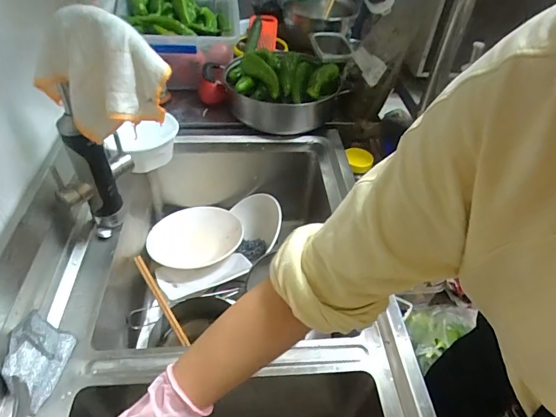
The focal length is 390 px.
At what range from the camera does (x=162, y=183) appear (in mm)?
1007

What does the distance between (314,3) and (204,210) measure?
3.330ft

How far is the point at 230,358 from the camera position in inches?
14.59

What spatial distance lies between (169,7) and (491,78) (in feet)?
5.002

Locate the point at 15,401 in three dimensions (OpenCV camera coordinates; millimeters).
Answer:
(-329, 242, 495)

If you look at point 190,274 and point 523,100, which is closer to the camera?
point 523,100

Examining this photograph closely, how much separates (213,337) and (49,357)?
31.8cm

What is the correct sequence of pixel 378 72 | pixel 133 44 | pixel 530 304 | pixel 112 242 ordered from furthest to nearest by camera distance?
1. pixel 378 72
2. pixel 112 242
3. pixel 133 44
4. pixel 530 304

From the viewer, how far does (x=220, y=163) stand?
3.210 ft

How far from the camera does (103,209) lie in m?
0.705

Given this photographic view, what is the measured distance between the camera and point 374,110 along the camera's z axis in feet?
3.460

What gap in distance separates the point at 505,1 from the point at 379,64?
0.294 metres

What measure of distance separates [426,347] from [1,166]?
124.7 centimetres

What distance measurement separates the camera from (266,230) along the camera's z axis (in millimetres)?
974

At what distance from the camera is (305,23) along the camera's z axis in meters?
1.428

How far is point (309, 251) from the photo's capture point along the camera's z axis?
1.095ft

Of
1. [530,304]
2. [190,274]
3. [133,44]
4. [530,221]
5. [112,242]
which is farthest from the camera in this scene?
[190,274]

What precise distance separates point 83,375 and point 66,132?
1.172ft

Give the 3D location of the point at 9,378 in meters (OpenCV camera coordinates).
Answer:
(-0.342, 0.217, 0.503)

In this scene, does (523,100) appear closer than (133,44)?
Yes

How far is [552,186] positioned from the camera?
0.223 metres

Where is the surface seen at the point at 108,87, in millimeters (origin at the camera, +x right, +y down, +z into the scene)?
(-217, -155, 505)

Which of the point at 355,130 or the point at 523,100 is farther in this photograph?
the point at 355,130
